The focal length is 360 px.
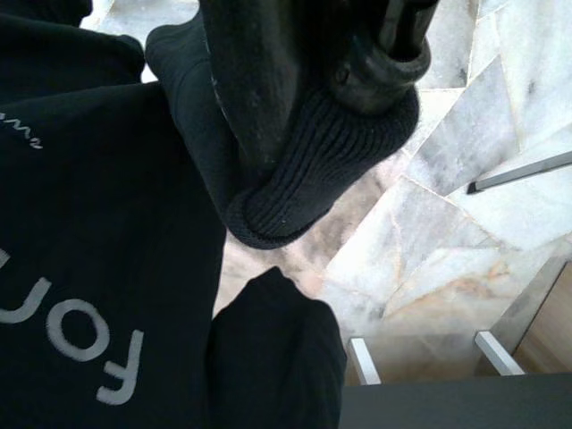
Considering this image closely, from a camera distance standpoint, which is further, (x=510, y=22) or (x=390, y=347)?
(x=390, y=347)

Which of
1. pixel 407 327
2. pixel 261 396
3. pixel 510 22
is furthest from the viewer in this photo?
pixel 407 327

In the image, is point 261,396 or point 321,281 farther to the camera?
point 321,281

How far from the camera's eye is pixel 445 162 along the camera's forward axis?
31.91 inches

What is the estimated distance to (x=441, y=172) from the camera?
820 millimetres

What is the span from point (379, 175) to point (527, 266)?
570 mm

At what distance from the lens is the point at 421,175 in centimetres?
81.7

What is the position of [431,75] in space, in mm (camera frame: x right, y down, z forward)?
(286, -291, 704)

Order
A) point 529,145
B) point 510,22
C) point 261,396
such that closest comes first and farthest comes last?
point 261,396
point 510,22
point 529,145

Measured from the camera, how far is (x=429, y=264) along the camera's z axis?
3.131ft

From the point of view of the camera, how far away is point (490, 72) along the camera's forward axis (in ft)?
2.38

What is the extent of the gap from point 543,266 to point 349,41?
1.21 metres

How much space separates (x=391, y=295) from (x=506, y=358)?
38.3 cm

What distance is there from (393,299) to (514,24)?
68.8 centimetres

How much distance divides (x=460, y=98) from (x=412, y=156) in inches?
5.89

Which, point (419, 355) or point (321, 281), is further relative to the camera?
point (419, 355)

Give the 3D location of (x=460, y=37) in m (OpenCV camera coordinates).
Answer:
(0.333, -0.355, 0.678)

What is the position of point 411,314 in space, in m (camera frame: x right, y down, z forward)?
(0.362, 0.266, 1.035)

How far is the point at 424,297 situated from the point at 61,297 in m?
1.01

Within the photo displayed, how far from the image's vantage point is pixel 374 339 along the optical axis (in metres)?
1.06

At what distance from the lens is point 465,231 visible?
0.92 meters

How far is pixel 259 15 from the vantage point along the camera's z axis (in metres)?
0.07

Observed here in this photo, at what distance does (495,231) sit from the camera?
934 mm
